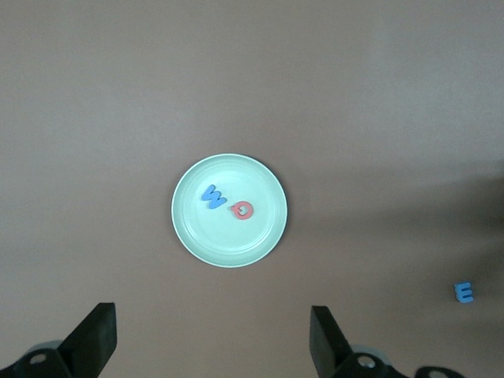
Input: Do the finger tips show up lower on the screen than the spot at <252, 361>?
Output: nope
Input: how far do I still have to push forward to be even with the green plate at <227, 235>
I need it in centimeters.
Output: 43.1 cm
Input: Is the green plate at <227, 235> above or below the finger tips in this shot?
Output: above
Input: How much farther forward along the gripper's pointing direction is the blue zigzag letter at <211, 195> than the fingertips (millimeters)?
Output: 427 mm
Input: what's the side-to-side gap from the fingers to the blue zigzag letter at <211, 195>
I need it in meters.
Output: left 0.031 m
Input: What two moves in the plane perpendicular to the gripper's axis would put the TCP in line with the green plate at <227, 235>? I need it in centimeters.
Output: left 0.4 cm, then down 4.5 cm
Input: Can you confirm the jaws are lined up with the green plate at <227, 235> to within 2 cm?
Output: nope
